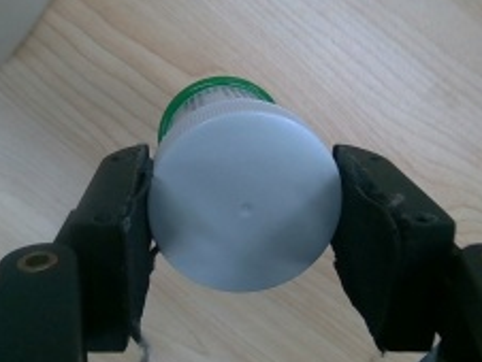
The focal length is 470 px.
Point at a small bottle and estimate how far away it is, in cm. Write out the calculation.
Location: (246, 192)
Edge pixels: (152, 184), (340, 184)
Size in pixels = 340 − 152 = 188 px
Actual size ≈ 3.6 cm
Depth = focal length × actual size / size in pixels = 470 × 3.6 / 188 = 9.0 cm
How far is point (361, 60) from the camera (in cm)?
23.3
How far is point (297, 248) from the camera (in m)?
0.090
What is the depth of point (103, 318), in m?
0.072
